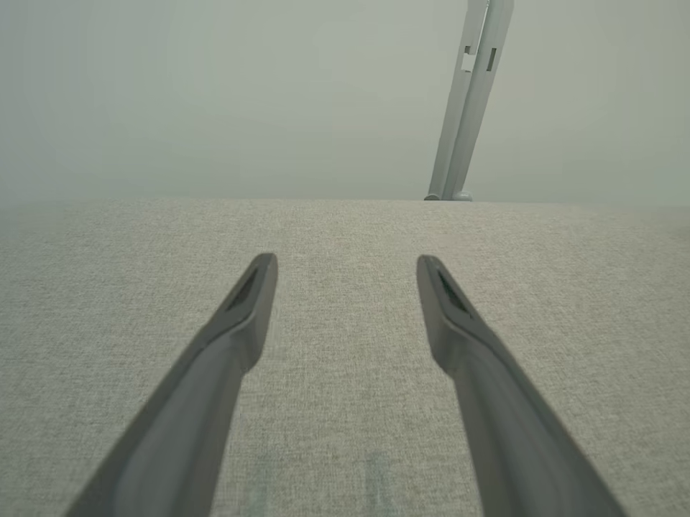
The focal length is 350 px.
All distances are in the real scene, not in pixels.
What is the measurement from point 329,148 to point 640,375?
54.3 cm

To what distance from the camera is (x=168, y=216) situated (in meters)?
0.321

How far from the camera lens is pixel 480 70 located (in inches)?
22.92

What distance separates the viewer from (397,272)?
0.265 meters

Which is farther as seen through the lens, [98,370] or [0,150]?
[0,150]

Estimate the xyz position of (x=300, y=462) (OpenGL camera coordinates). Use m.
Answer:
(-0.019, -0.090, -0.154)

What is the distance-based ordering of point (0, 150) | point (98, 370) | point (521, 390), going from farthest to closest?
point (0, 150) > point (98, 370) > point (521, 390)

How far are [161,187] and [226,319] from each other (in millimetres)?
663

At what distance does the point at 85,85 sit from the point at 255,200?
42.1 centimetres

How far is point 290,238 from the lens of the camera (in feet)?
0.971

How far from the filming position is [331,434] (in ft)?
0.542

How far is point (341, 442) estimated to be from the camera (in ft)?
0.533

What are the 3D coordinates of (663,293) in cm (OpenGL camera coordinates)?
(24.5, -2.7, -27.0)

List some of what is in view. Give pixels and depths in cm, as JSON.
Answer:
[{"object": "pale metal post", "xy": [468, 100], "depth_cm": 61.2}]

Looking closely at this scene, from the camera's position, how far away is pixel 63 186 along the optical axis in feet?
2.023

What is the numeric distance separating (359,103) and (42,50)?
504mm

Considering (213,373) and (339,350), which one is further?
(339,350)

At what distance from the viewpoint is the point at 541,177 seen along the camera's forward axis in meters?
0.710
